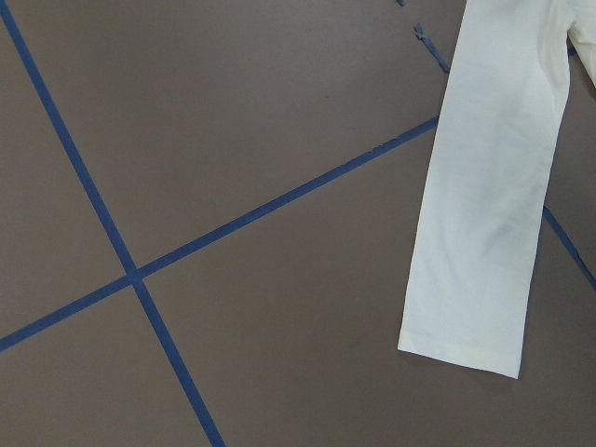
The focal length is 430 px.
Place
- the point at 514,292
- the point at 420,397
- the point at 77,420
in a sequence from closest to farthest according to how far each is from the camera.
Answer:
1. the point at 77,420
2. the point at 420,397
3. the point at 514,292

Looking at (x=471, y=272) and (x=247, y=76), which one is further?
(x=247, y=76)

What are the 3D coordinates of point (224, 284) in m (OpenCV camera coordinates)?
(-0.070, 0.055, 0.410)

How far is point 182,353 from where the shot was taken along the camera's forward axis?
39.0 centimetres

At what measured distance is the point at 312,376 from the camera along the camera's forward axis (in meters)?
0.40

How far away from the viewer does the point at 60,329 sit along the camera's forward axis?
38.3 centimetres

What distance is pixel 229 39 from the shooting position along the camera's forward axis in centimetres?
47.6

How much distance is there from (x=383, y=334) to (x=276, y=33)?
34.3 centimetres

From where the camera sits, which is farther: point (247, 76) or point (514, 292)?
point (247, 76)

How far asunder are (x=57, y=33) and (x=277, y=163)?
27.1 cm

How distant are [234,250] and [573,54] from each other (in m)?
0.47

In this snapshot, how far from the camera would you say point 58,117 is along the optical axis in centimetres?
43.2

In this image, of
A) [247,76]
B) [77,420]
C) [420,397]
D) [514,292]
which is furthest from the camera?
[247,76]

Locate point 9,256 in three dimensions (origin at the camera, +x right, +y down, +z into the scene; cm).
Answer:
(-26.3, 2.8, 39.4)

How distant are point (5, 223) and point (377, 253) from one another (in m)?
0.35

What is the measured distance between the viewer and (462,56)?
504 mm

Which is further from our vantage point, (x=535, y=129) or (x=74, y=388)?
(x=535, y=129)

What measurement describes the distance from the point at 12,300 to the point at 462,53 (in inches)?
21.02

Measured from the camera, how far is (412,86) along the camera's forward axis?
0.49 m

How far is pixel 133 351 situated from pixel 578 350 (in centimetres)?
42.8

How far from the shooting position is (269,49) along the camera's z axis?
47.9 centimetres

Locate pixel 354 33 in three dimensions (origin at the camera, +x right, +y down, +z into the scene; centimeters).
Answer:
(6.4, -22.0, 49.6)

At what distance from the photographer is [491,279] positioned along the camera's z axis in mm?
436
